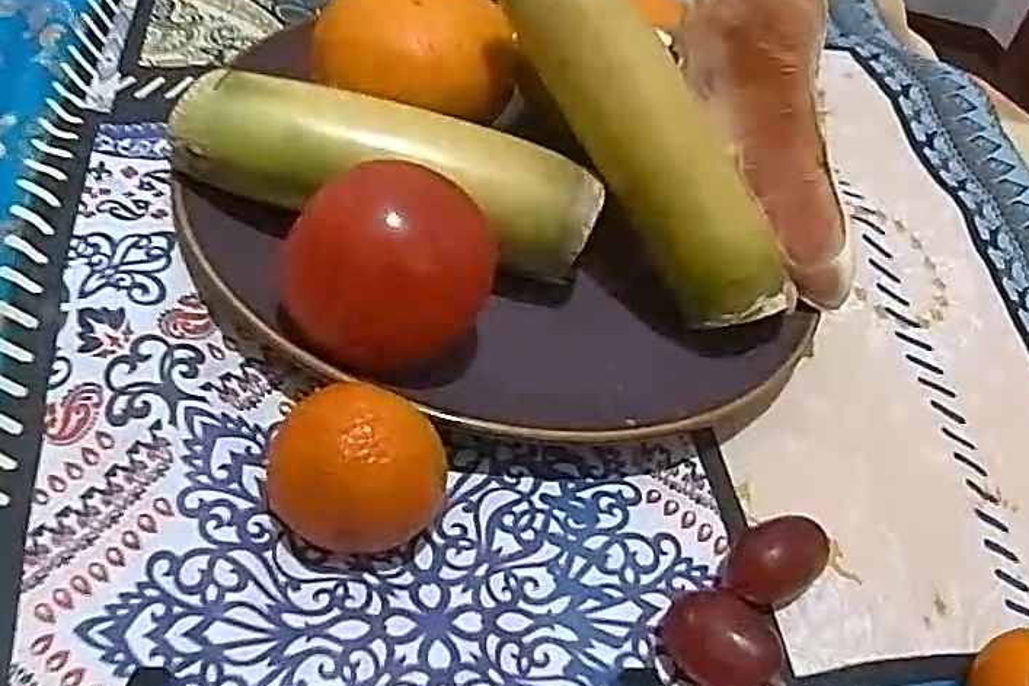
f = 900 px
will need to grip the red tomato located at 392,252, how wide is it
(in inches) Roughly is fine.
2in wide.
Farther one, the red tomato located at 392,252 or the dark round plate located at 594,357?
The dark round plate lies farther out.
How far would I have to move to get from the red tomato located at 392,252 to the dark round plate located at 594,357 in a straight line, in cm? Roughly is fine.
Best guess: 7cm.
